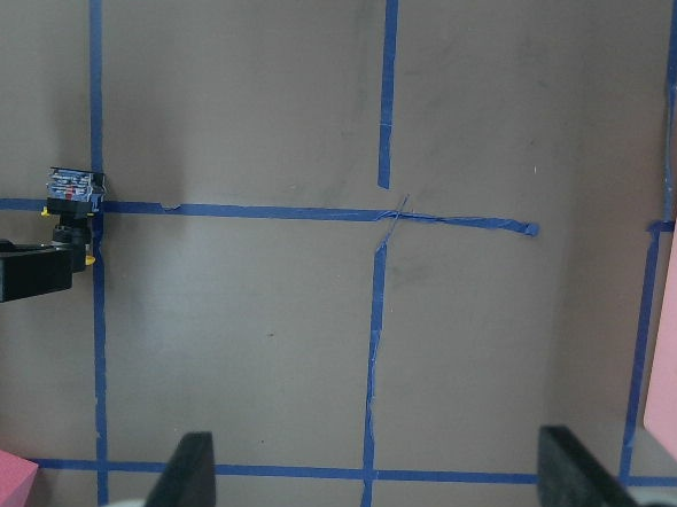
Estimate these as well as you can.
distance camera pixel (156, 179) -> 0.448 meters
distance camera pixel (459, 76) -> 0.438 meters
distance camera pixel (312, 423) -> 0.484 meters
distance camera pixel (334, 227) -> 0.456 meters
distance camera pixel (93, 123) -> 0.440 meters
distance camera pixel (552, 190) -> 0.453 meters
